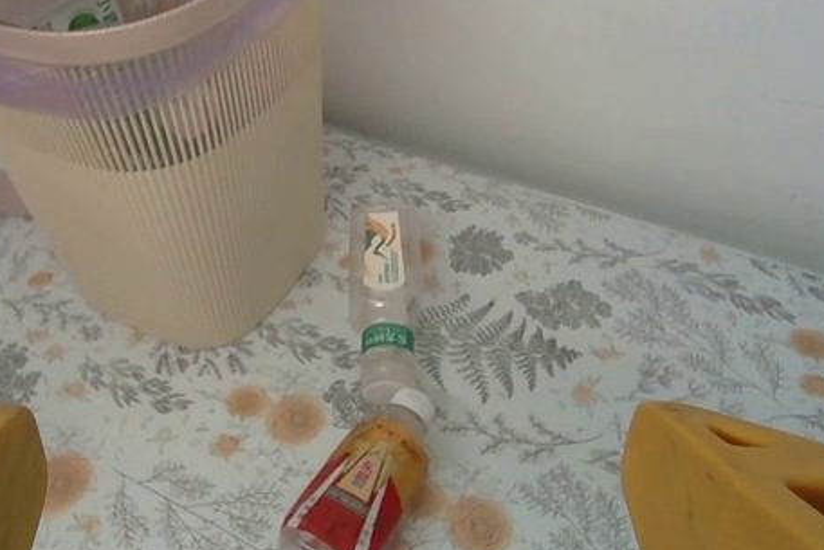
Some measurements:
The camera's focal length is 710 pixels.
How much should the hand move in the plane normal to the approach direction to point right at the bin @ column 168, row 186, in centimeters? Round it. Left: 10 cm, down: 13 cm
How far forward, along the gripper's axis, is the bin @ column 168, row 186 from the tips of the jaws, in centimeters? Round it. Roughly 34 cm
